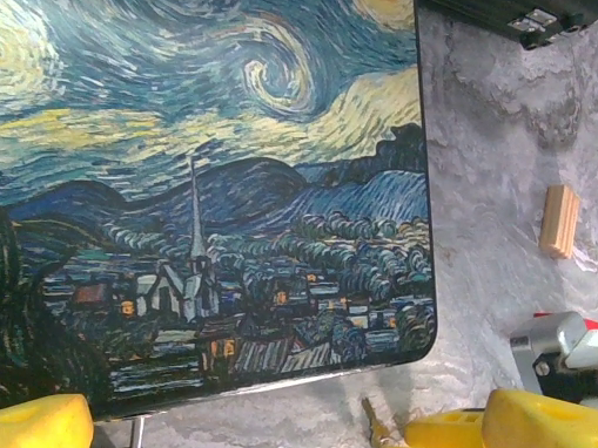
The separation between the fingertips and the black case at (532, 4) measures 344 mm.
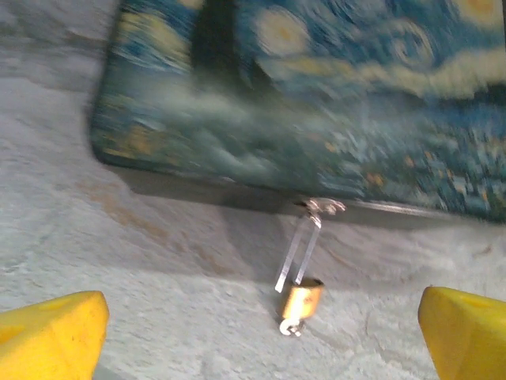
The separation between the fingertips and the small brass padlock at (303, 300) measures 130 mm.
